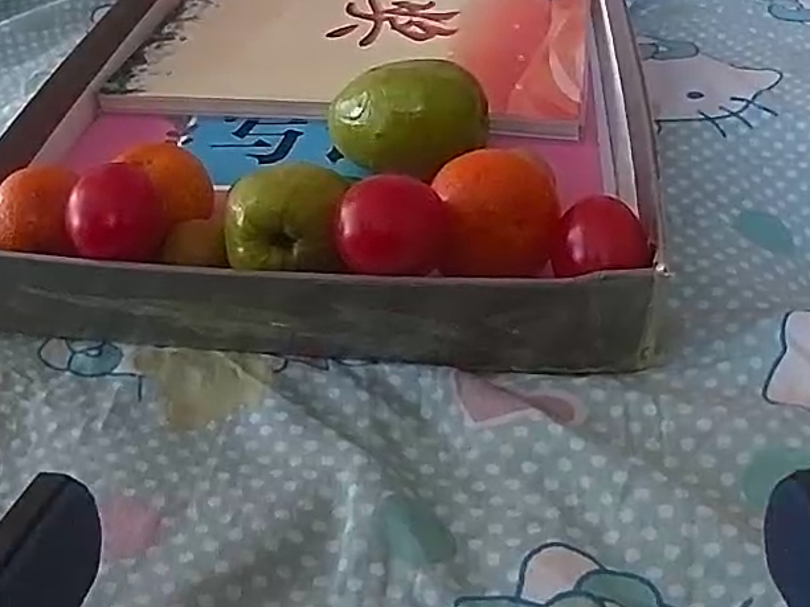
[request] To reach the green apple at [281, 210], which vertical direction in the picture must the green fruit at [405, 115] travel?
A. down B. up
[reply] A
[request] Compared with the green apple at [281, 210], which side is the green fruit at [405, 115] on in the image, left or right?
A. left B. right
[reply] B
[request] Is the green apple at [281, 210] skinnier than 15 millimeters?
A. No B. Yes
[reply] A
